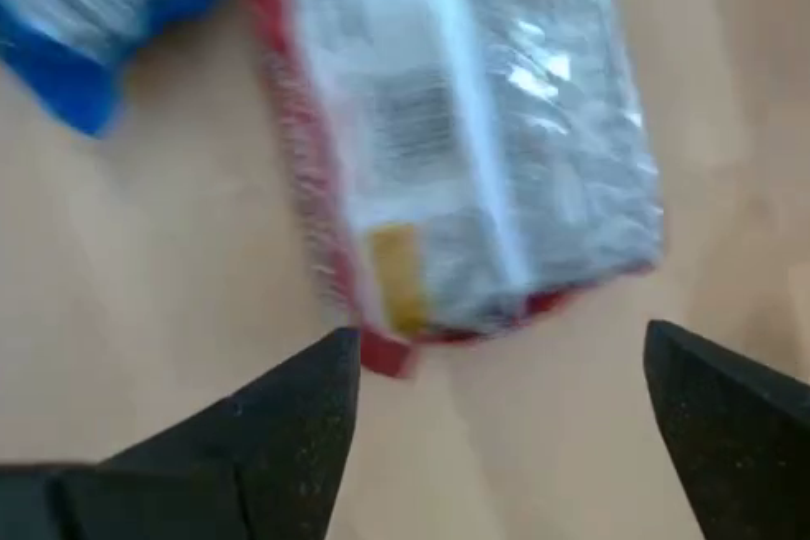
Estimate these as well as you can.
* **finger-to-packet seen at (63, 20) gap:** 14 cm
